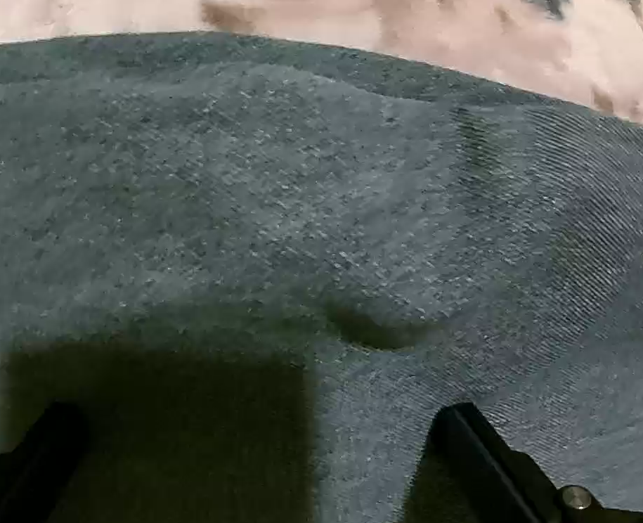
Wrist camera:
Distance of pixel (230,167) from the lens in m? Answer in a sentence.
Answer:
From the viewpoint of this photo, pixel (230,167) is 0.087 metres away.
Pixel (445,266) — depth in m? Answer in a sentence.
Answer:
The camera is separated from pixel (445,266) by 0.091 metres.
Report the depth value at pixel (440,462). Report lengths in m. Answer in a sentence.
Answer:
In camera coordinates, pixel (440,462) has a depth of 0.093 metres.
